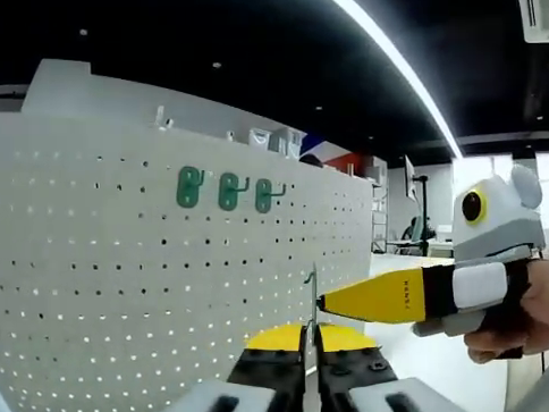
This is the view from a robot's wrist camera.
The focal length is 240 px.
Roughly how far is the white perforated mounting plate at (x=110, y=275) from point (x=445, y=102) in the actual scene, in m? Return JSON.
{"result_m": 4.15}
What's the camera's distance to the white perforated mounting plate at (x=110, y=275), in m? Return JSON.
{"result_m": 0.19}
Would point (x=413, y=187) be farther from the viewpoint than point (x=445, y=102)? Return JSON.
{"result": false}
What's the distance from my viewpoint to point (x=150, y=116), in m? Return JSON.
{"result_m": 2.41}
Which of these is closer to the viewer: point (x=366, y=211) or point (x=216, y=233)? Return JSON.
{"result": "point (x=216, y=233)"}
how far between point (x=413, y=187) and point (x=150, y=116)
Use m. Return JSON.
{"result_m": 2.95}
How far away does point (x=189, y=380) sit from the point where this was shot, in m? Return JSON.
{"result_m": 0.23}
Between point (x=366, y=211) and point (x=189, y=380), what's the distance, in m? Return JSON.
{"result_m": 0.45}
